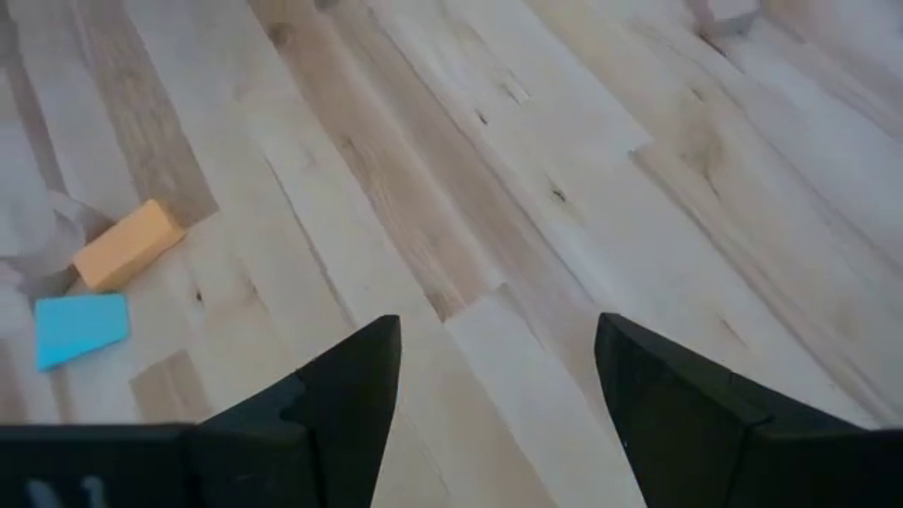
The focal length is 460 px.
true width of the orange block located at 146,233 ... 3.2 centimetres.
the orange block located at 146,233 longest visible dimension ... 6.4 centimetres.
